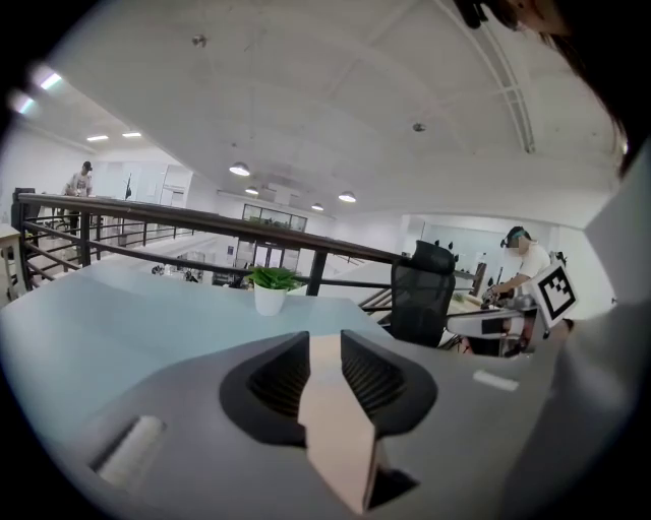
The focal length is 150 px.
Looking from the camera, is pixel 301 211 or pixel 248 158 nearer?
pixel 248 158

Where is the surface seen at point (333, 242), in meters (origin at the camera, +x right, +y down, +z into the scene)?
(0.023, -0.071, 0.755)

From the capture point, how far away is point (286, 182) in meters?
5.499

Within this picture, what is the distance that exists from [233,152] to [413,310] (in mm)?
5814

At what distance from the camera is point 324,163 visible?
4.192 m

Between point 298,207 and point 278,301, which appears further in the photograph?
point 298,207

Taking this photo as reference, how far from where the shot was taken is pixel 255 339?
0.314 metres

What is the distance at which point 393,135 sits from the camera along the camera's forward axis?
263.2 centimetres

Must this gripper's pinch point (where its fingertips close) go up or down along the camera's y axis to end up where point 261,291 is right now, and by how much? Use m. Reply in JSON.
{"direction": "down", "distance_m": 0.045}

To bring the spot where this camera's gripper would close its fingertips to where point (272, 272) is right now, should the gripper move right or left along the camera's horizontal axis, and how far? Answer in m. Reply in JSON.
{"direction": "left", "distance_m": 0.165}

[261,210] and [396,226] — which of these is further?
[261,210]

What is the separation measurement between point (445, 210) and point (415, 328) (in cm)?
293.2

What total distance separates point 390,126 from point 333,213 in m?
4.495

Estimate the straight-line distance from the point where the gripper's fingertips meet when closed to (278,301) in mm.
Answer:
353

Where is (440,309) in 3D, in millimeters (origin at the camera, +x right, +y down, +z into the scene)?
(717, 338, 817)

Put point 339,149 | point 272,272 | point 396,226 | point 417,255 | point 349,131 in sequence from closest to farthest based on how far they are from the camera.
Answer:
point 272,272 < point 417,255 < point 349,131 < point 339,149 < point 396,226

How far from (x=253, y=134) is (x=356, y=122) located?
2.602m

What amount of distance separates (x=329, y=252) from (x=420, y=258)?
0.542 meters

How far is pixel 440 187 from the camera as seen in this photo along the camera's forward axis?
2690 mm

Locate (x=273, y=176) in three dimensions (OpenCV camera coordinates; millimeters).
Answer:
(-2122, -3092, 5277)

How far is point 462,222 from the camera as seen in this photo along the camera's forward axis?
3.240 metres

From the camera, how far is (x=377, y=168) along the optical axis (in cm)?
393.3

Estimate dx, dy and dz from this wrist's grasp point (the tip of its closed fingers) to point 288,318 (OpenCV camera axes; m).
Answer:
(-0.131, 0.138, 0.333)

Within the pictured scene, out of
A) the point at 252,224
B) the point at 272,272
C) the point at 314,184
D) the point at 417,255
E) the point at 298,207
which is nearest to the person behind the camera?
the point at 272,272

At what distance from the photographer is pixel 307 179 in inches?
208.03

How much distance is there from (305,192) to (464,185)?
5274 millimetres

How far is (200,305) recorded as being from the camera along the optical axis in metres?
0.361
